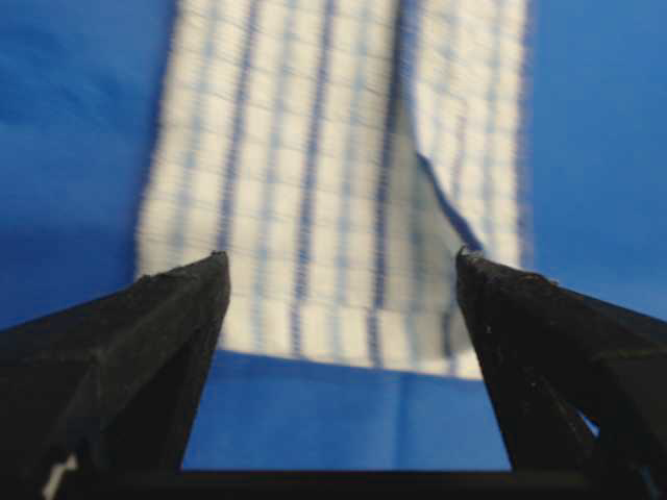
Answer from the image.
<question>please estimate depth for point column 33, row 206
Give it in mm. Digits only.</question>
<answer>212</answer>
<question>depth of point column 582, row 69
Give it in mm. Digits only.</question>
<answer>289</answer>
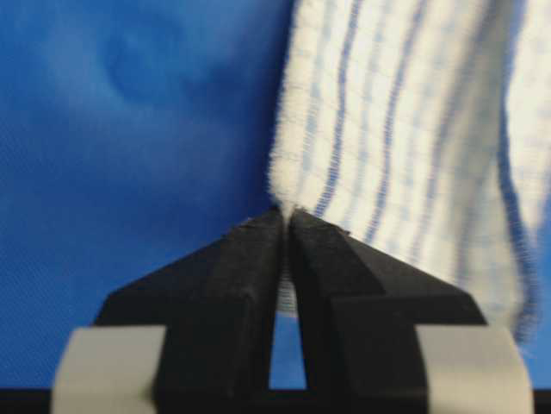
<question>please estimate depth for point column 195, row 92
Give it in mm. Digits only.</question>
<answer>205</answer>
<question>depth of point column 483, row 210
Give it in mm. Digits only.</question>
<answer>227</answer>
